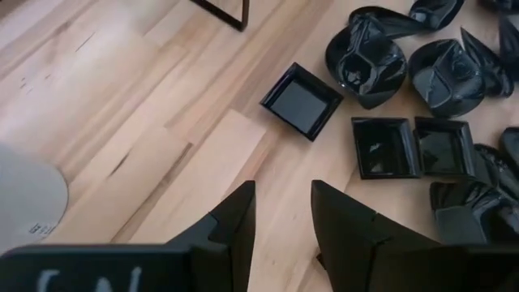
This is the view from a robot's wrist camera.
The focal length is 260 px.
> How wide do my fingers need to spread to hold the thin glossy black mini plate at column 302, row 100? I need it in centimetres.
About 6.1 centimetres across.
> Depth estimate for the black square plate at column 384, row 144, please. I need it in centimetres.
That's 25.8 centimetres.
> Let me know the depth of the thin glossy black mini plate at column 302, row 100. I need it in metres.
About 0.263 metres.
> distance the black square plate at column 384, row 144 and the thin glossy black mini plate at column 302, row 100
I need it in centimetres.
Around 9.3 centimetres.
